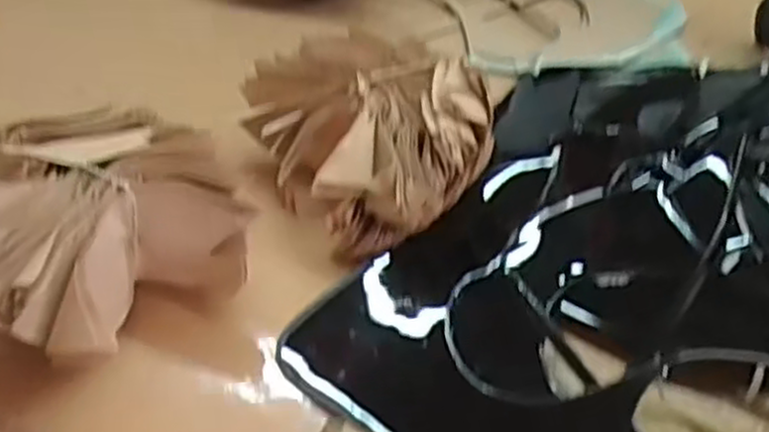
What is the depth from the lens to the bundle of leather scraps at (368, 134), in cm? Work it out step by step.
Opposite edges: (242, 126), (493, 126)
Real size across the view ~ 16.0 cm
Apparent size = 493 - 242 = 251 px
Focal length ~ 790 px
Distance = focal length * real size / apparent size = 790 * 16.0 / 251 = 50.4 cm
